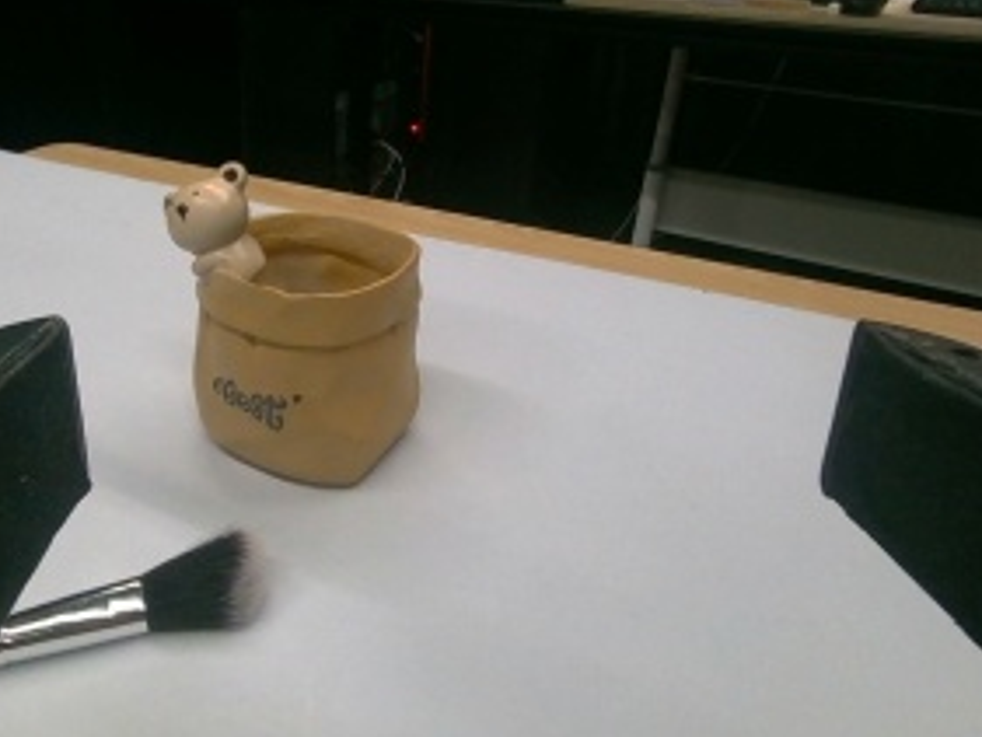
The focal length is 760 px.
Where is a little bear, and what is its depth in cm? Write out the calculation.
Position in the image: (207, 204)
Edges: (172, 234), (244, 219)
Span in pixels = sqrt((244 - 172)^2 + (234 - 219)^2) = 74 px
Physical span: about 2.3 cm
Depth = focal length * physical span / span in pixels = 760 * 2.3 / 74 = 23.6 cm
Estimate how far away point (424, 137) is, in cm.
200.5
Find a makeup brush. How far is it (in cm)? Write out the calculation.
Position in the image: (197, 595)
Edges: (17, 663), (258, 570)
Span in pixels = sqrt((258 - 17)^2 + (663 - 570)^2) = 258 px
Physical span: about 7.0 cm
Depth = focal length * physical span / span in pixels = 760 * 7.0 / 258 = 20.6 cm
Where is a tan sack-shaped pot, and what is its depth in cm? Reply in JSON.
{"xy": [305, 333], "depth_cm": 23.8}
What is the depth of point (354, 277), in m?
0.297
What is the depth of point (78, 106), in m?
1.547
